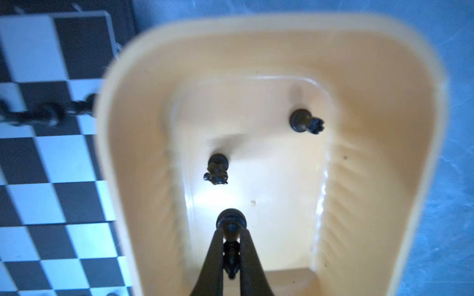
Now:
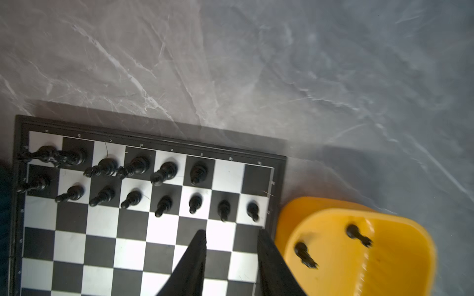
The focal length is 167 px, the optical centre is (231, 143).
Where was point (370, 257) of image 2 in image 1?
[334, 156]
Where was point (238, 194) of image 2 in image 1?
[66, 83]
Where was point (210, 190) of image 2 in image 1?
[14, 84]
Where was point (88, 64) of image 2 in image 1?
out of view
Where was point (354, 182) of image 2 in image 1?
hidden
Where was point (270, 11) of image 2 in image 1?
out of view
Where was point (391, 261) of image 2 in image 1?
[363, 151]
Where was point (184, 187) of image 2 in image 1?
out of view
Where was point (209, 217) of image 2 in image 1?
[37, 133]
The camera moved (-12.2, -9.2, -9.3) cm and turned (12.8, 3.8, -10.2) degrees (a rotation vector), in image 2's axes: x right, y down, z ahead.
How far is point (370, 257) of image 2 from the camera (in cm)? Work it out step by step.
Match in image 1: (334, 156)
Lens distortion: small, but non-square pixels can throw off triangulation
Estimated depth ~ 23.3 cm
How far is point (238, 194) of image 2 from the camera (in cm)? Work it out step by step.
Match in image 1: (66, 83)
Lens distortion: small
With the camera's turn undone = (66, 83) rotated by (-12.8, -3.8, 10.2) degrees = (66, 92)
Parallax in x = 66 - 238 = -172 px
Pixels from centre = 66 - 231 = -165 px
Depth = (focal length * move right - pixels from centre * move ahead) / parallax = (167 * (-12.2) - (-165) * (-9.3)) / (-172) = (-2037.4 - 1534.5) / (-172) = -3571.9 / (-172) = 20.8 cm
